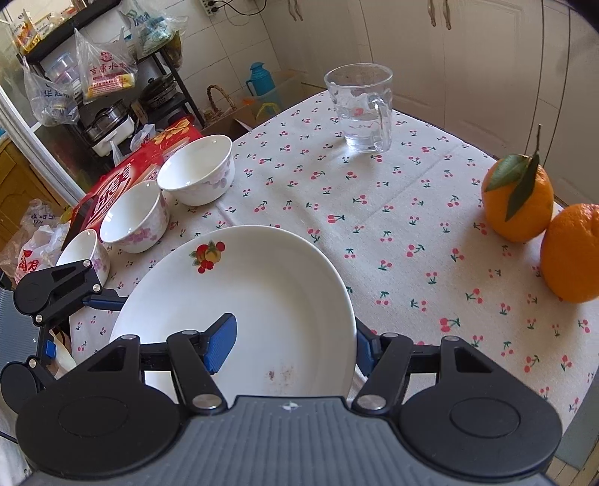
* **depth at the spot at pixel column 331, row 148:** 35.2 cm
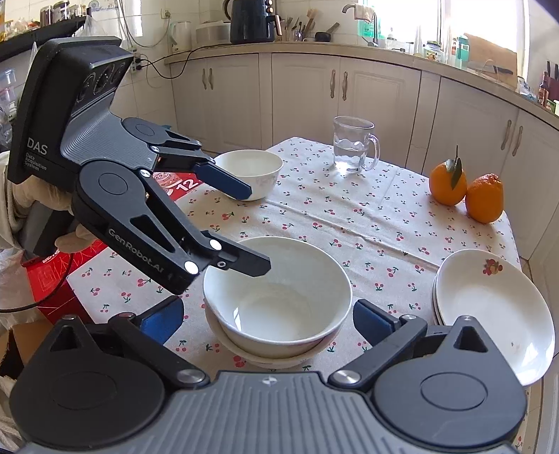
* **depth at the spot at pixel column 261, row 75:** 127.4 cm
